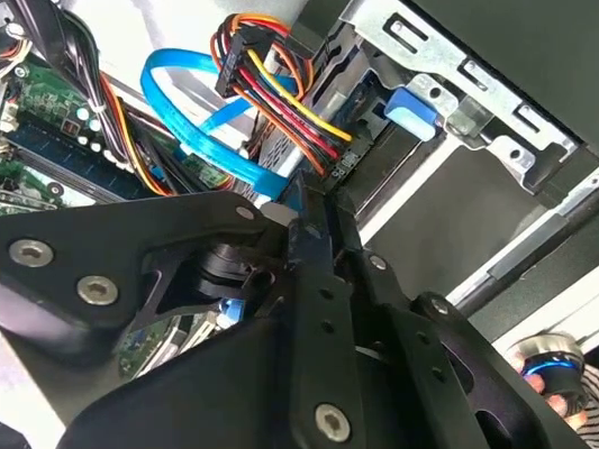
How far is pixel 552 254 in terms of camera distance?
0.151 m

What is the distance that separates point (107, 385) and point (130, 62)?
0.264 m

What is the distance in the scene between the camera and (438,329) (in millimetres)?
113

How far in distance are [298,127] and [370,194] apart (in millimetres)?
37

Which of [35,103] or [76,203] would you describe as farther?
[76,203]

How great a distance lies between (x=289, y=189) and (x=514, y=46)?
0.259 feet

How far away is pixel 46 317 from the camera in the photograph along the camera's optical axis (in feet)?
0.215

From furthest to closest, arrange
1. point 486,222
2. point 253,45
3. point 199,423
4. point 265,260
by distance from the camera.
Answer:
point 486,222, point 253,45, point 265,260, point 199,423

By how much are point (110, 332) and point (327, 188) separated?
10.4cm

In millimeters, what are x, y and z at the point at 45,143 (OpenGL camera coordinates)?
(-163, 52, -279)

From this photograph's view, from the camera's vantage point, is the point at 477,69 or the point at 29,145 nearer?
the point at 477,69

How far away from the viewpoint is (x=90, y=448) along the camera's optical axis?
2.15 inches

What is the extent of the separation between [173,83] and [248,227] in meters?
0.213

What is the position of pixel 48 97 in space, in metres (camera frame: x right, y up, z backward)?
(-0.162, 0.082, -0.281)

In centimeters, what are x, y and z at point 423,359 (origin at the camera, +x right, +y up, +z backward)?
(2.5, -2.7, -9.0)

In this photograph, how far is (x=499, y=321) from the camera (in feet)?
0.553

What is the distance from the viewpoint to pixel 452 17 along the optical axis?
0.110 metres

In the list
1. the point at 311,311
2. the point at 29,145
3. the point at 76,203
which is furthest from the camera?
the point at 76,203

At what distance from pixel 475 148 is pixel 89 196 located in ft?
0.892

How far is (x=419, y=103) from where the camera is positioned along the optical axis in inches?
5.46

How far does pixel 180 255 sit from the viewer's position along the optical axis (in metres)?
0.098

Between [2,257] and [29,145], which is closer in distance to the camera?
[2,257]

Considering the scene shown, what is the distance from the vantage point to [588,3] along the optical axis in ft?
0.356
